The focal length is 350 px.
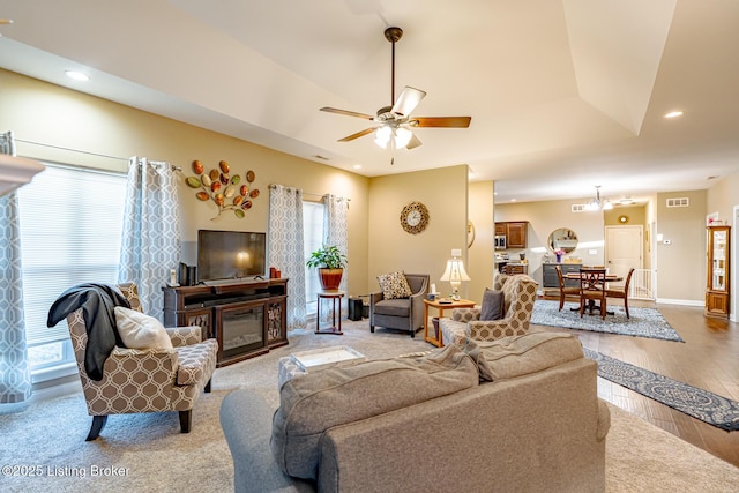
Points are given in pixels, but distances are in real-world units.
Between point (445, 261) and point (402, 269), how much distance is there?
87 cm

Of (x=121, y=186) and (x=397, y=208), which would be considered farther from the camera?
(x=397, y=208)

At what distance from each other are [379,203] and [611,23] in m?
4.68

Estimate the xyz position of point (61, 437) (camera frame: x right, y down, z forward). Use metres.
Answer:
(-2.17, 1.34, 2.44)

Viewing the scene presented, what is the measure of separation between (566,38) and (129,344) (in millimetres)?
4467

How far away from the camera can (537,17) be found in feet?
9.75

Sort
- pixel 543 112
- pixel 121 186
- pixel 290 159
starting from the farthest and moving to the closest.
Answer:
pixel 290 159 > pixel 543 112 > pixel 121 186

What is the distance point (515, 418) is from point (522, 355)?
0.27 m

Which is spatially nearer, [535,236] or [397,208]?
[397,208]

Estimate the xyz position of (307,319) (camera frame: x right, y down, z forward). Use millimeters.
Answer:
(-1034, 1218, 5812)

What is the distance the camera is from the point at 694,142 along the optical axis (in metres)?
4.75

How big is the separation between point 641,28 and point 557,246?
862cm

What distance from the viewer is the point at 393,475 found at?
954 millimetres

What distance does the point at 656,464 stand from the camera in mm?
2154

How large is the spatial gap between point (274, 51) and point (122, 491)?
3.69 m

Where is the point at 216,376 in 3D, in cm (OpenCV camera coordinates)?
(-158, 135, 358)

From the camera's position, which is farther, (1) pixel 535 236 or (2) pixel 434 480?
(1) pixel 535 236

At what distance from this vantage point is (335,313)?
5.79 metres

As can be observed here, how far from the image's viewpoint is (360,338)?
505 centimetres

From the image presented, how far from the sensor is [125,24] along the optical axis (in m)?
2.81

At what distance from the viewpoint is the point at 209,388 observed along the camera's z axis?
3.20m

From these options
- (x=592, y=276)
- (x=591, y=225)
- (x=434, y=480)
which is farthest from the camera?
(x=591, y=225)

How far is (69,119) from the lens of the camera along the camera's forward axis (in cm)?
326
